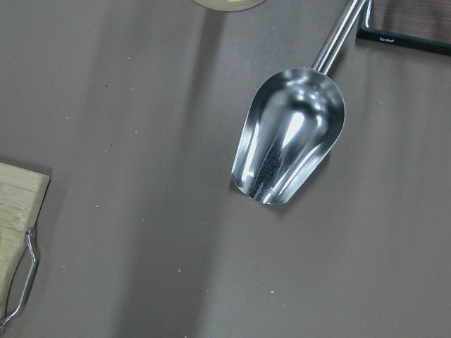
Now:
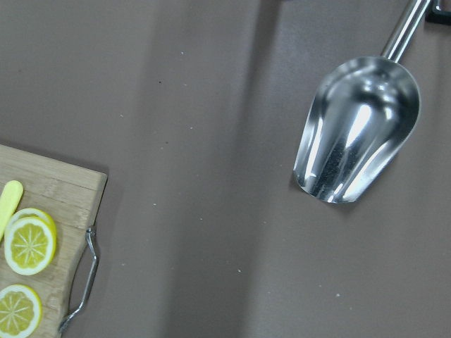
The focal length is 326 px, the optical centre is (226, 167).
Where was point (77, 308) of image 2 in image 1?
[14, 311]
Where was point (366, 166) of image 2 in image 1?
[298, 169]
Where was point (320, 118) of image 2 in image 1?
[257, 124]
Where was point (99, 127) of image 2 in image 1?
[42, 129]
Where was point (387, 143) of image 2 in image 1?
[318, 148]
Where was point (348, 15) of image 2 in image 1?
[287, 28]
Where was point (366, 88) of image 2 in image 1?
[300, 97]
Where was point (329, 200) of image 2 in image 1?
[265, 201]
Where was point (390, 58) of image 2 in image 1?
[320, 71]
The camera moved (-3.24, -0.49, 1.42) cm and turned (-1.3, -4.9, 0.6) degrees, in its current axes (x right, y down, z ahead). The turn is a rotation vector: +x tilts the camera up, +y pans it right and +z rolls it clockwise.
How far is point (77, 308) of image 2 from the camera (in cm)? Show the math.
Match in image 1: (14, 311)
Lens distortion: small
With the camera's turn undone = (14, 311) rotated by (1.3, 4.9, -0.6) degrees = (55, 297)
Shift in x = 55 - 77 = -22 px
Pixels from centre = 55 - 226 = -171 px
Depth = (focal length * move right - pixels from centre * move ahead) / shift = (326 * (-3.24) - (-171) * 1.42) / (-22) = (-1056.24 - (-242.82)) / (-22) = -813.42 / (-22) = 37.0 cm
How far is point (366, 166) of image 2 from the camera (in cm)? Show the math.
Match in image 1: (298, 169)
Lens distortion: small
With the camera's turn undone = (298, 169) rotated by (1.3, 4.9, -0.6) degrees = (328, 161)
Shift in x = 328 - 366 = -38 px
Pixels from centre = 328 - 226 = 102 px
Depth = (focal length * move right - pixels from centre * move ahead) / shift = (326 * (-3.24) - 102 * 1.42) / (-38) = (-1056.24 - 144.84) / (-38) = -1201.08 / (-38) = 31.6 cm
